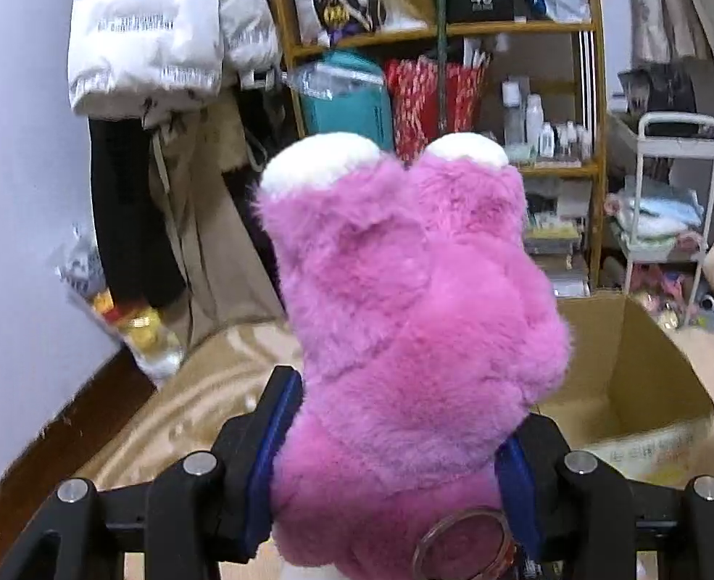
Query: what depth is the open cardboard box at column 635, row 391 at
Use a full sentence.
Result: Looking through the camera, the open cardboard box at column 635, row 391 is about 29.5 centimeters away.
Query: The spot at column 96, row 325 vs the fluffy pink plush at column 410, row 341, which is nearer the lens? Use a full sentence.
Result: Comparing how far the spot at column 96, row 325 and the fluffy pink plush at column 410, row 341 are from the camera, the nearer is the fluffy pink plush at column 410, row 341.
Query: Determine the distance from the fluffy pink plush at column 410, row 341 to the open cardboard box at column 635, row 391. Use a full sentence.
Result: From the fluffy pink plush at column 410, row 341 to the open cardboard box at column 635, row 391 it is 31.3 centimeters.
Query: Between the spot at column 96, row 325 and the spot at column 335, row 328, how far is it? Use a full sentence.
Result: From the spot at column 335, row 328 to the spot at column 96, row 325 it is 126.1 centimeters.
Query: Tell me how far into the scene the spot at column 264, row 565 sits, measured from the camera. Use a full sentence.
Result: The camera sees the spot at column 264, row 565 at a depth of 27.4 centimeters.
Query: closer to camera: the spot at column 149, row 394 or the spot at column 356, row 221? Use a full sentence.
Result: Comparing the spot at column 149, row 394 with the spot at column 356, row 221, the nearer to the camera is the spot at column 356, row 221.
